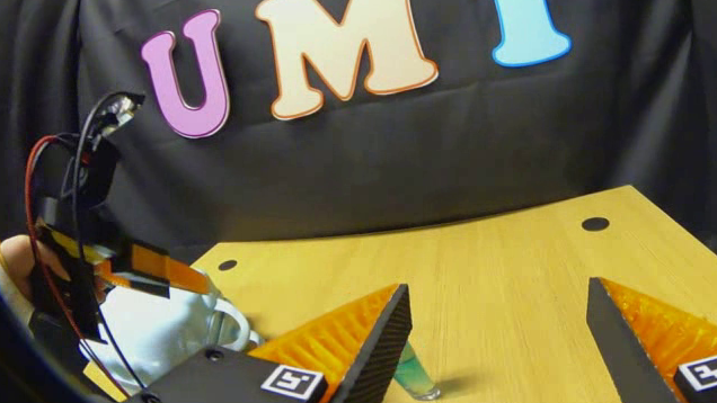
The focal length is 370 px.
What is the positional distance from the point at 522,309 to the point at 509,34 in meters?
0.602

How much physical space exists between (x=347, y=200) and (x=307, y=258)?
0.183m

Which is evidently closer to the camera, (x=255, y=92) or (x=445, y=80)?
(x=445, y=80)

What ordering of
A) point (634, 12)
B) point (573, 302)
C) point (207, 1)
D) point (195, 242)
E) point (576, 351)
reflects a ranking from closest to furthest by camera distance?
1. point (576, 351)
2. point (573, 302)
3. point (634, 12)
4. point (207, 1)
5. point (195, 242)

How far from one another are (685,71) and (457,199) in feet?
2.204

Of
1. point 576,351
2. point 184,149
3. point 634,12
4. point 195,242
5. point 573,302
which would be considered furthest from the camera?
point 195,242

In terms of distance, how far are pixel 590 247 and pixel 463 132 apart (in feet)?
1.193

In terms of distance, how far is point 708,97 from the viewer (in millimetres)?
530

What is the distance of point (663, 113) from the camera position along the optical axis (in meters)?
0.598

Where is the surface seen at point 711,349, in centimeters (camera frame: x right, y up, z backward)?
(9.5, -6.2, -6.3)

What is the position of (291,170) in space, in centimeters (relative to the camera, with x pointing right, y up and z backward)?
(-15.9, 7.5, -84.5)

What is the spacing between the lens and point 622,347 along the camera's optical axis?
0.295 feet

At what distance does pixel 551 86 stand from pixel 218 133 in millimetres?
790

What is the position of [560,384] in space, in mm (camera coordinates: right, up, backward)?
(197, -254, -325)

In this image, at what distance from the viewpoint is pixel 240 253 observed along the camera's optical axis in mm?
968

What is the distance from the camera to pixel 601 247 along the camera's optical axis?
1.707ft

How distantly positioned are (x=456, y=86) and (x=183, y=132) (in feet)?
2.352

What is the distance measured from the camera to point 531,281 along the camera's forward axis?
52.1cm

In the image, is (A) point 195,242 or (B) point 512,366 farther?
(A) point 195,242

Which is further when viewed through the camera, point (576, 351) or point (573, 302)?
point (573, 302)

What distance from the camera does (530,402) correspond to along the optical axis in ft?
1.056

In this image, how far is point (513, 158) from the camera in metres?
0.710

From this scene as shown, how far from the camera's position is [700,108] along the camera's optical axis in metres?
0.560
